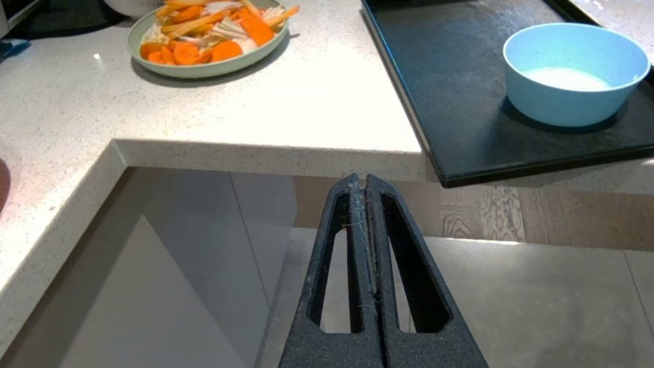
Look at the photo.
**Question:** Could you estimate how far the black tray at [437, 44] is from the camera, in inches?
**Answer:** 21.6 in

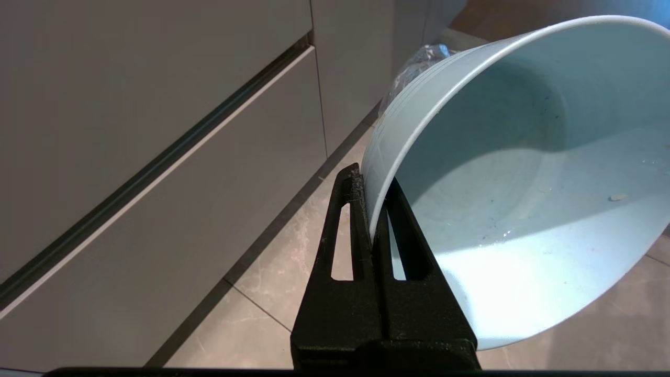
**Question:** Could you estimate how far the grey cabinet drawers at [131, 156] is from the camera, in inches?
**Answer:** 15.3 in

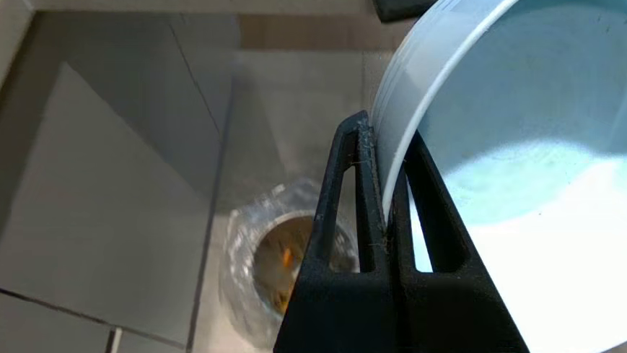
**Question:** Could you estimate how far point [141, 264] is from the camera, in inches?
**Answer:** 28.6 in

